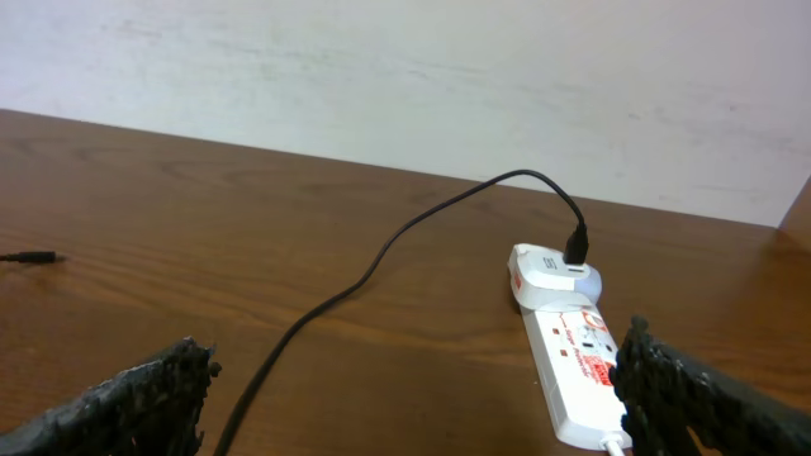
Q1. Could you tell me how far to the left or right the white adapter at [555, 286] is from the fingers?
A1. 0.123 m right

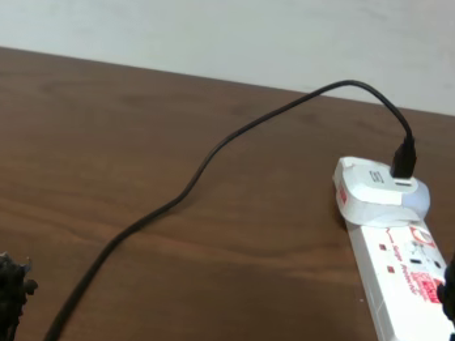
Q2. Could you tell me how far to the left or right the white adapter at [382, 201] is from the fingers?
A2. 0.123 m right

